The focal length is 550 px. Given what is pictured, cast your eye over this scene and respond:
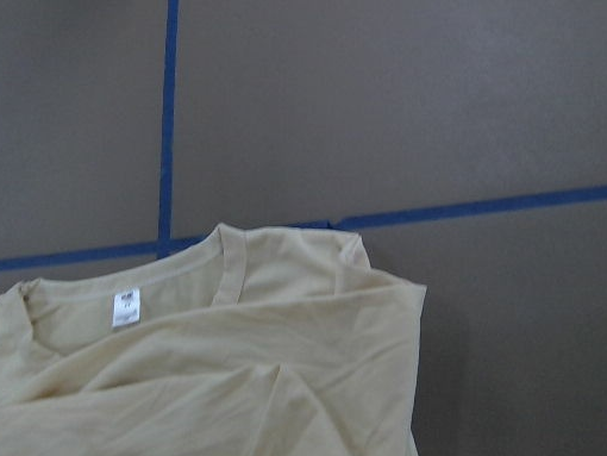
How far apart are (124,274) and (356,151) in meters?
0.195

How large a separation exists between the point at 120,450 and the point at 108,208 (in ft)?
0.597

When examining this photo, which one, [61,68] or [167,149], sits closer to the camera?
[167,149]

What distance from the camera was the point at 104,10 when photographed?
0.519 m

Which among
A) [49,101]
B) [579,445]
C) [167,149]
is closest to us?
[579,445]

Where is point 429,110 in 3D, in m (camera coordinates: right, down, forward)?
(0.095, -0.089, 0.412)

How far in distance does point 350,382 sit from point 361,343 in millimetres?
26

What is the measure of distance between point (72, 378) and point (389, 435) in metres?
0.217

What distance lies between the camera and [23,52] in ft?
1.714

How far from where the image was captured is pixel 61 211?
452mm

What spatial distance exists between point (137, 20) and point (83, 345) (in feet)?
0.960

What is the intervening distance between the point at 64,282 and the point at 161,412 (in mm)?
130

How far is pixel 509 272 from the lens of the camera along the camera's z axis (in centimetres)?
36.0

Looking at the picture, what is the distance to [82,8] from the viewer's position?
1.725ft

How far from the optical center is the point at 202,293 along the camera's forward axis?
39.0 cm

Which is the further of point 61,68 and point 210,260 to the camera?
point 61,68

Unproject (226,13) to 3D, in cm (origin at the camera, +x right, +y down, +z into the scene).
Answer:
(-6.8, -18.9, 48.6)

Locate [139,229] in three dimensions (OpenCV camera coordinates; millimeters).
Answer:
(-126, 1, 430)

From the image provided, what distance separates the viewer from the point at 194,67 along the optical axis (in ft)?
1.553

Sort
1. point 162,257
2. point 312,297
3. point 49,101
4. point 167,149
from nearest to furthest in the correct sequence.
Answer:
point 312,297, point 162,257, point 167,149, point 49,101

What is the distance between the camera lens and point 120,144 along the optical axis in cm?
46.2

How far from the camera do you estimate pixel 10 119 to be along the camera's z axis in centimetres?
49.7

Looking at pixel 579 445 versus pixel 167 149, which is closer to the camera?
pixel 579 445
